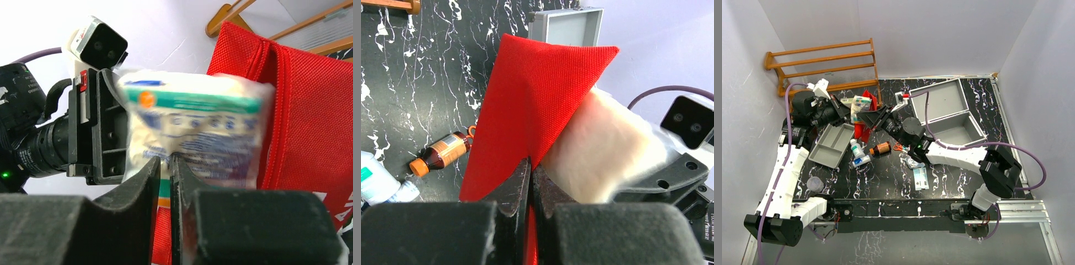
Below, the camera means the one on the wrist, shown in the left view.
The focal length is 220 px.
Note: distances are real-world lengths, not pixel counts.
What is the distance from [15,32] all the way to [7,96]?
0.39 meters

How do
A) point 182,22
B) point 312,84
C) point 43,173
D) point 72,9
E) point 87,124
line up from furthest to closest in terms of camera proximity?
point 182,22
point 72,9
point 43,173
point 87,124
point 312,84

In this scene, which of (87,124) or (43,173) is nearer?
(87,124)

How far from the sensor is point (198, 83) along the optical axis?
0.399ft

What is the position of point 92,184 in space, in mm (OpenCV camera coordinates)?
(-70, 41, 179)

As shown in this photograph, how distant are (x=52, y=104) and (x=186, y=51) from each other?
1.449 ft

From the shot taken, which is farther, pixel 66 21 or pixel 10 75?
pixel 66 21

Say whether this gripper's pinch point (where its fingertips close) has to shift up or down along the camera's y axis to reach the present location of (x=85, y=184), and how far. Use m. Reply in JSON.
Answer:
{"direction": "down", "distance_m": 0.116}

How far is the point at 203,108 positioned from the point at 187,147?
0.03 meters

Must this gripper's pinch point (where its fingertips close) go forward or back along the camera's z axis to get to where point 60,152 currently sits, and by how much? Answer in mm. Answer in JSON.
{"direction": "forward", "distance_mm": 54}

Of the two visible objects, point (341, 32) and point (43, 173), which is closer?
point (43, 173)

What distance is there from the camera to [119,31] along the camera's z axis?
53.9cm

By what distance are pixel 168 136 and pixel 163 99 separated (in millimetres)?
23

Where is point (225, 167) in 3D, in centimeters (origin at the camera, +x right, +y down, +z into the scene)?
(3.0, 2.0, 13.5)

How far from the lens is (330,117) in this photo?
120 millimetres

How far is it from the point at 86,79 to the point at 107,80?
0.062 ft

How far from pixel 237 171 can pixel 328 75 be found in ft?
0.24

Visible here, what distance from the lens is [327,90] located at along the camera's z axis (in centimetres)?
11.8

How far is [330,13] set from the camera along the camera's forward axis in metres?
0.42

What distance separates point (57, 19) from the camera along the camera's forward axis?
495 millimetres

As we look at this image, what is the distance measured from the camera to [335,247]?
1.13 inches

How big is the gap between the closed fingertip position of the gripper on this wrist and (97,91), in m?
0.09

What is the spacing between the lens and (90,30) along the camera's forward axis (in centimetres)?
19.9

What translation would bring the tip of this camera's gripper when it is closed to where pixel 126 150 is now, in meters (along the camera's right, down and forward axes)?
(-0.026, -0.005, 0.001)

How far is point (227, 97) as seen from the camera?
11.7cm

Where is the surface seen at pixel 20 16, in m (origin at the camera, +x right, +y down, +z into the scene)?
(-0.344, -0.260, 0.473)

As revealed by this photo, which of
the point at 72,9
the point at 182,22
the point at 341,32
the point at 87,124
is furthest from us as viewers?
the point at 182,22
